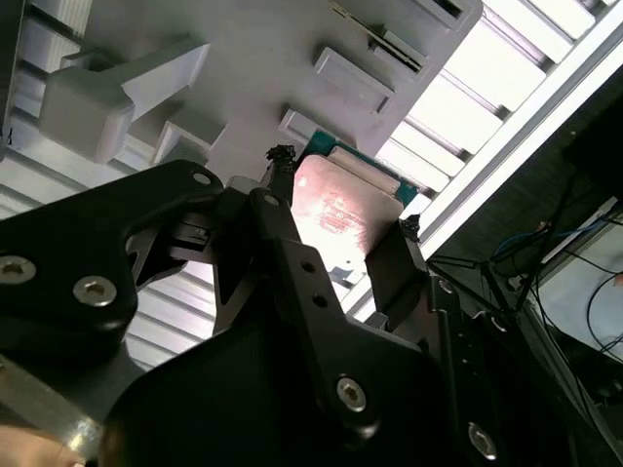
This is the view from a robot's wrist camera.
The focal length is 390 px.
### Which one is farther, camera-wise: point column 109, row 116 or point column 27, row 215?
point column 109, row 116

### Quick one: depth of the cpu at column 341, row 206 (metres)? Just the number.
0.145

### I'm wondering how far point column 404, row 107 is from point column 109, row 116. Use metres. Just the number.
0.198

